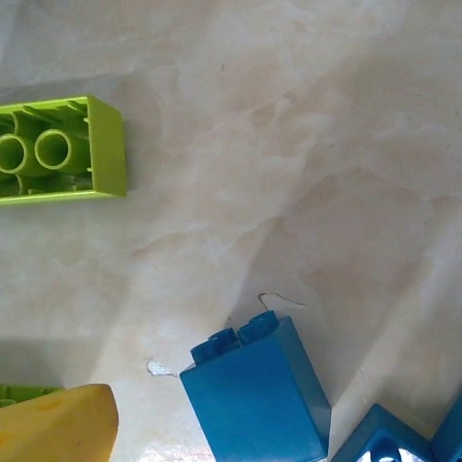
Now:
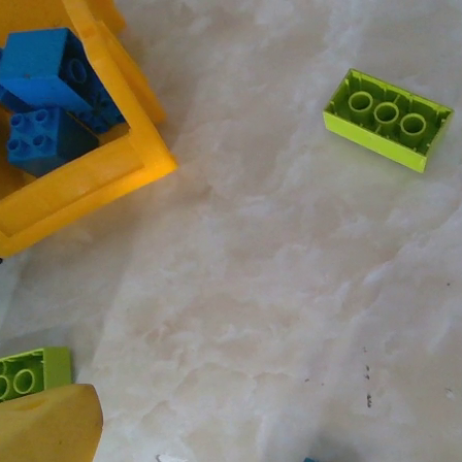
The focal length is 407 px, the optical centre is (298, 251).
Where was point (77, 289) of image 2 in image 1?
[133, 20]
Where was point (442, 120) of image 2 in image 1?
out of view
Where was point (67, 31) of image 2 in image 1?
out of view
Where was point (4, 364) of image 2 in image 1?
[14, 120]
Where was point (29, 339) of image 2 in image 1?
[48, 95]
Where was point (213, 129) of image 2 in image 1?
out of view
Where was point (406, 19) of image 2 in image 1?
out of view
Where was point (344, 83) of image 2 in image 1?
out of view
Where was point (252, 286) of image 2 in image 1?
[446, 54]
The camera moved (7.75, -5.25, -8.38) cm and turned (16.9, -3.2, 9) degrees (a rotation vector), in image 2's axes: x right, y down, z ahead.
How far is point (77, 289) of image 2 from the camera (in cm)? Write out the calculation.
Same point in image 1: (133, 20)
Lens distortion: small
Corrected for the turn = (133, 20) rotated by (-16.9, 3.2, -9) degrees = (153, 185)
Parallax in y = 185 − 289 = -104 px
Pixels from centre = 185 − 251 = -66 px
Depth = (focal length × move down − pixels from centre × move ahead) ÷ parallax = (407 × (-5.25) − (-66) × (-8.38)) ÷ (-104) = (-2136.75 − 553.08) ÷ (-104) = -2689.83 ÷ (-104) = 25.9 cm
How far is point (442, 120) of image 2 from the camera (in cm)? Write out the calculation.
Same point in image 1: out of view, so can't triangulate
Depth ≈ 21.3 cm
